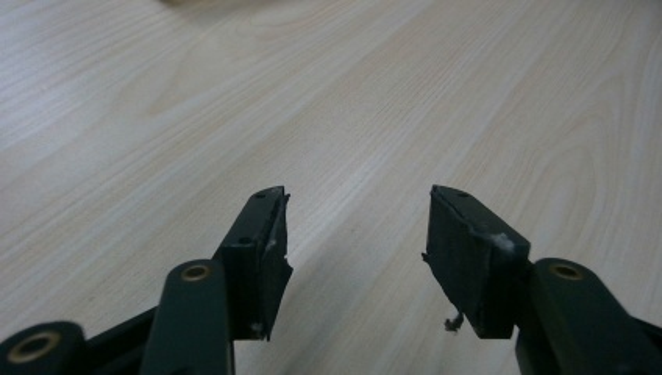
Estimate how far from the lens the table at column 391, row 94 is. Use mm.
188 mm
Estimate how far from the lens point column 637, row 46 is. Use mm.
238 mm
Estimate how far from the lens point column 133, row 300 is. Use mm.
122 mm
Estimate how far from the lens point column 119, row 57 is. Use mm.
186 mm
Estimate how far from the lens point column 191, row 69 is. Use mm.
185 mm
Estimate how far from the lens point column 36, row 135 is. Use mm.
154 mm
